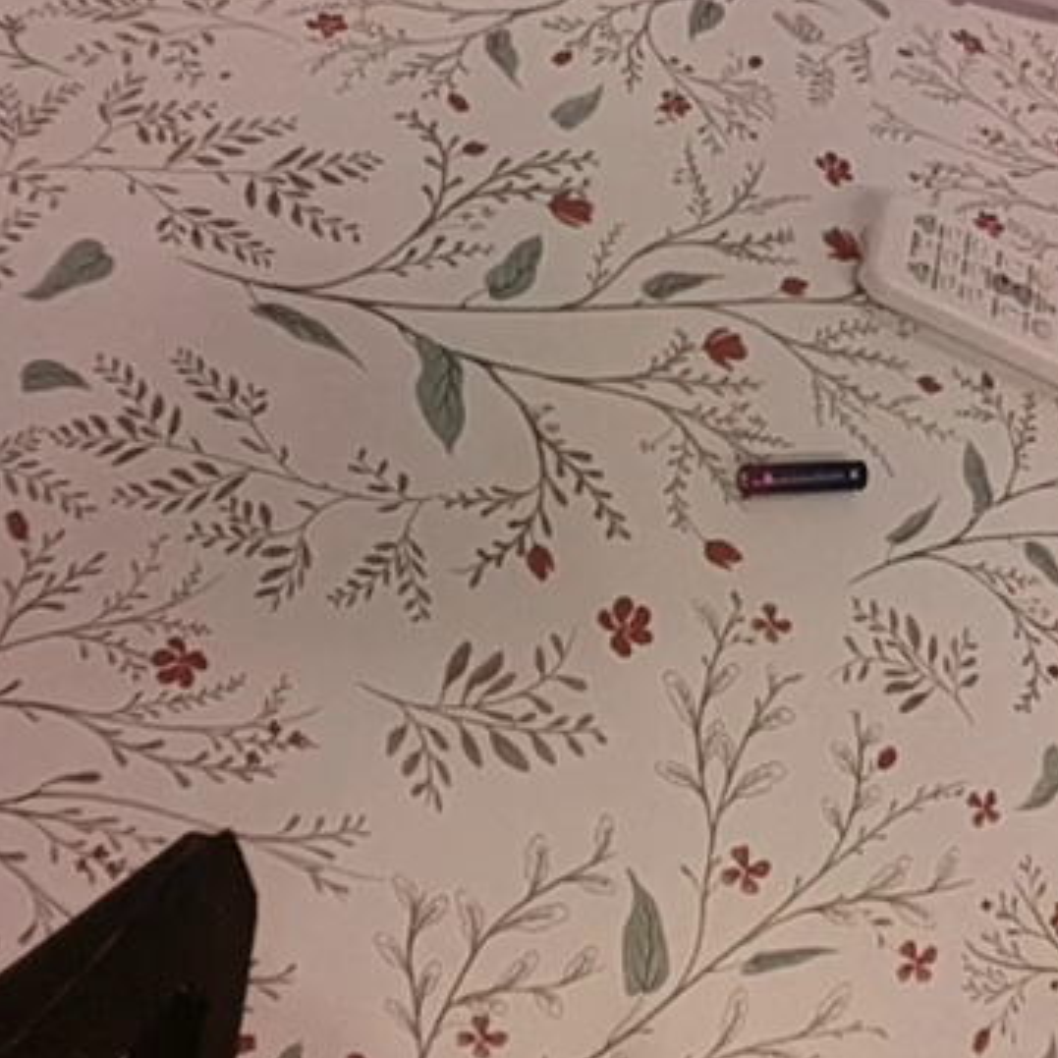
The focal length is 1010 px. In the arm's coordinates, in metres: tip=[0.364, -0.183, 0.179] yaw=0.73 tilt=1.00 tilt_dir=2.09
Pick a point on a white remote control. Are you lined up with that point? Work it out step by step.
White remote control: pixel (944, 266)
Spot straight below the gripper: (470, 915)
Gap right in the image ≈ 0.153 m
Gap up in the image ≈ 0.224 m
Image right, in the arm's axes = (cos(yaw), sin(yaw)) = (cos(0.73), sin(0.73)) = (0.745, 0.667)
Image up, in the arm's axes = (-sin(yaw), cos(yaw)) = (-0.667, 0.745)
Move = gap right * image right + gap up * image up = 0.153 * (0.745, 0.667) + 0.224 * (-0.667, 0.745) = (-0.035, 0.269) m
New position = tip + move = (0.364, -0.183) + (-0.035, 0.269) = (0.329, 0.086) m
Length of the move = sqrt((-0.035)^2 + 0.269^2) = 0.271 m
Lined up (within 0.02 m)? 0.271 >= 0.02, so no
